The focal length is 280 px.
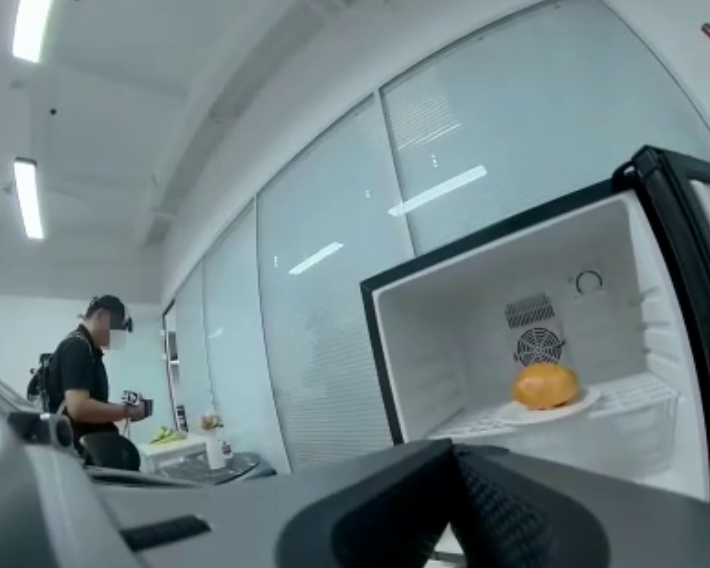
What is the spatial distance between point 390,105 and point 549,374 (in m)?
1.307

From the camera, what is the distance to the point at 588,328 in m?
0.344

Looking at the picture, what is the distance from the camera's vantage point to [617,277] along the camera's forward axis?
310mm

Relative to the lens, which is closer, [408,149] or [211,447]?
[408,149]

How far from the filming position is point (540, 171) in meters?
0.676

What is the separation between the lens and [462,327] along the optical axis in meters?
0.519

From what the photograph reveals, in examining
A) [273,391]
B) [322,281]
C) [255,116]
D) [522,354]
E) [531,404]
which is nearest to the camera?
[531,404]

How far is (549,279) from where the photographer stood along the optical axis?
1.322ft

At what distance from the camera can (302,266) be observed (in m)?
1.447

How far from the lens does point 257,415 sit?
5.605 ft

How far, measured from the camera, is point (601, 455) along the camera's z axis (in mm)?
288

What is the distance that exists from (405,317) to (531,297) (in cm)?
23.7

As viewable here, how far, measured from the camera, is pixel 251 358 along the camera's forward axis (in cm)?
177.6

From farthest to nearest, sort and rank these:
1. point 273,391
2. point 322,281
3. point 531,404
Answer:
1. point 273,391
2. point 322,281
3. point 531,404

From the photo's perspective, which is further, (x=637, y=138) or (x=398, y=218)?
(x=398, y=218)

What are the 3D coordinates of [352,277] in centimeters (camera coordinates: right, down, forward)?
(-1.3, -2.7, 118.3)

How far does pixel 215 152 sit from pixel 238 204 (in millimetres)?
1283

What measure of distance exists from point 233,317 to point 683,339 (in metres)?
2.226

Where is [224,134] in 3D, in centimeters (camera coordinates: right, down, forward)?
(-145.1, -154.1, 281.3)

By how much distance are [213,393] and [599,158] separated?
289.2cm

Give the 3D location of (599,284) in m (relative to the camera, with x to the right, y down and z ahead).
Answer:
(0.400, -0.004, 0.339)

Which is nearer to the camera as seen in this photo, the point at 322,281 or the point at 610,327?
the point at 610,327

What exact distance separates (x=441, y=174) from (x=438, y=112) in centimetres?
29.9
